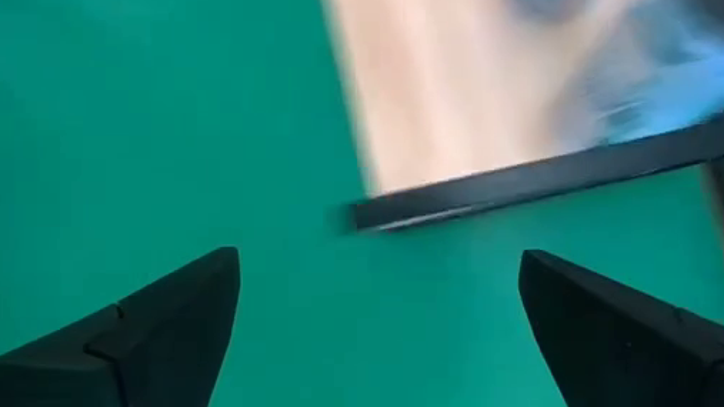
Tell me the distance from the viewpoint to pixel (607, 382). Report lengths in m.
0.080 m

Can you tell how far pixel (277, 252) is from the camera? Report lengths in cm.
35.6 cm

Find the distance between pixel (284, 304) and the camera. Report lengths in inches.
13.8 in

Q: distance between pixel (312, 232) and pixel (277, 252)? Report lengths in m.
0.031 m

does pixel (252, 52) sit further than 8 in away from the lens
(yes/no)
yes

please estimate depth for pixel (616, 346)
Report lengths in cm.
7.7 cm

